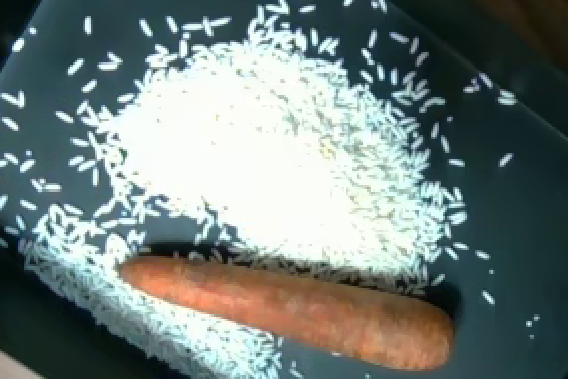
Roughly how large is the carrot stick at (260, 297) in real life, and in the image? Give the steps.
Real size ≈ 12.8 cm
Opposite edges: (125, 264), (451, 345)
Apparent size = √((451 − 125)² + (345 − 264)²) = 336 px
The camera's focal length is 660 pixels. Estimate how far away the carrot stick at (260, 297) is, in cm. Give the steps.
Depth = focal length × real size / apparent size = 660 × 12.8 / 336 = 25.1 cm
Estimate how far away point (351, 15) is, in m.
0.240
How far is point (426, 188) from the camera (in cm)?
25.2
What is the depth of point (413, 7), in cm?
23.7
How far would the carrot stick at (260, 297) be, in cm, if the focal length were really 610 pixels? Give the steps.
Depth = focal length × real size / apparent size = 610 × 12.8 / 336 = 23.2 cm
